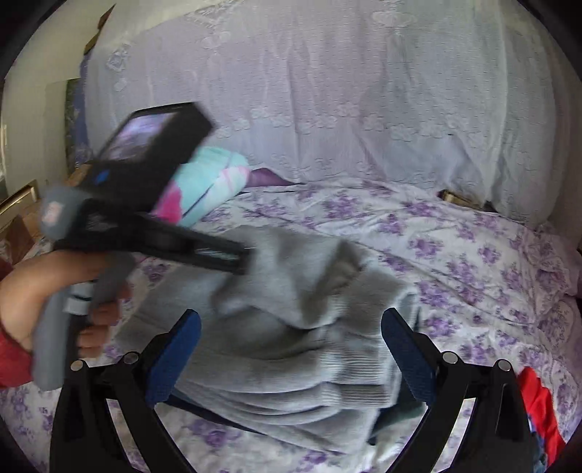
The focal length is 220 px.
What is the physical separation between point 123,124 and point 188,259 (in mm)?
126

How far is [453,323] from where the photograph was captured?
26.1cm

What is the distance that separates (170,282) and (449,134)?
0.504m

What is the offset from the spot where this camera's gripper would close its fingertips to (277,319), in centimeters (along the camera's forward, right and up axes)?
(3.3, -1.2, -1.8)

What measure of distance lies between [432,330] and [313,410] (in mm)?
233

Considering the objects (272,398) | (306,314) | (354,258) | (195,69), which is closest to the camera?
(272,398)

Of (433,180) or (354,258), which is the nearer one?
(354,258)

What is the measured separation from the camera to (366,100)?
0.366 m

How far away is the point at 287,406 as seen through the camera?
0.115 metres

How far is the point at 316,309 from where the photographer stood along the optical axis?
6.10 inches

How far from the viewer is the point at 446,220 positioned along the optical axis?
350mm

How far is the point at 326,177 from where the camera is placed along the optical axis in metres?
0.500

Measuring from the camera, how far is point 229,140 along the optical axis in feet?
1.798

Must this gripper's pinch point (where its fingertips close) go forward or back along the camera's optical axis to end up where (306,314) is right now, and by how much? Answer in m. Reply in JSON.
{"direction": "forward", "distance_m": 0.026}

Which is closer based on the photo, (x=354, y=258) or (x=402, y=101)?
(x=354, y=258)

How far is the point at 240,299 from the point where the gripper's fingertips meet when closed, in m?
0.058

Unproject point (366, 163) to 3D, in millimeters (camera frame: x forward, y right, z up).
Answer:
(434, 158, 179)

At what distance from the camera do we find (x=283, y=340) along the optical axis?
0.497 ft

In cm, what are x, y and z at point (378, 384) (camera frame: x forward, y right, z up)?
(11.6, 5.5, -8.8)

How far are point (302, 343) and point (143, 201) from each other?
0.438ft

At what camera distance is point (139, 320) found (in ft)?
0.520

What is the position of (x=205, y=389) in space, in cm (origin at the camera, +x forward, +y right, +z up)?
(14.3, -6.9, -11.4)

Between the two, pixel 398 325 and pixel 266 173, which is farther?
pixel 266 173

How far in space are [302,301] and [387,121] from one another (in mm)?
398

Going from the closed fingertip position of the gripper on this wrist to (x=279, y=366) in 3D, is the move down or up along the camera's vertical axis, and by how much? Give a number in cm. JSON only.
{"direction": "down", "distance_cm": 4.4}

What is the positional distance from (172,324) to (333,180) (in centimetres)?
42.8

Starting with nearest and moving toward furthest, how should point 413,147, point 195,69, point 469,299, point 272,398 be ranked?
point 272,398, point 469,299, point 413,147, point 195,69
